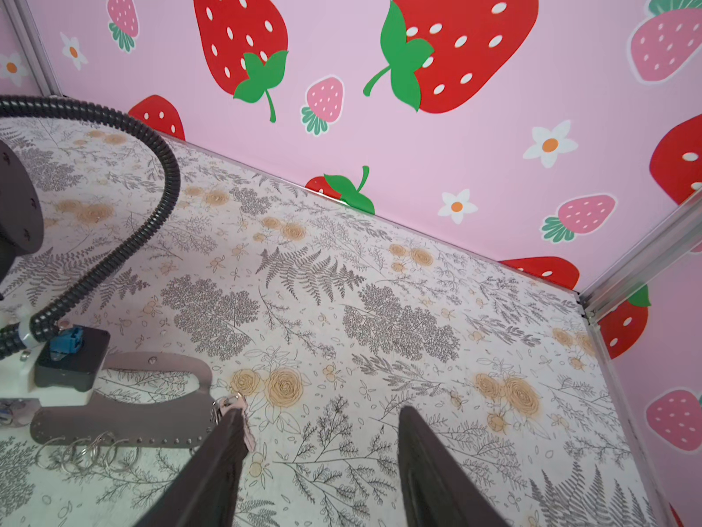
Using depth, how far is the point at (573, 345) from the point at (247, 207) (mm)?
531mm
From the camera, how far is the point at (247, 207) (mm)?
485mm
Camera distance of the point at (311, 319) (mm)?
370mm
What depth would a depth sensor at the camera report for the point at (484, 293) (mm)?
488mm
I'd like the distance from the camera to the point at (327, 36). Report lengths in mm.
439mm
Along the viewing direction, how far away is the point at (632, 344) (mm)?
493mm
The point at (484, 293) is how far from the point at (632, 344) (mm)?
225mm
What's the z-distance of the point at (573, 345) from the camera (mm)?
459mm
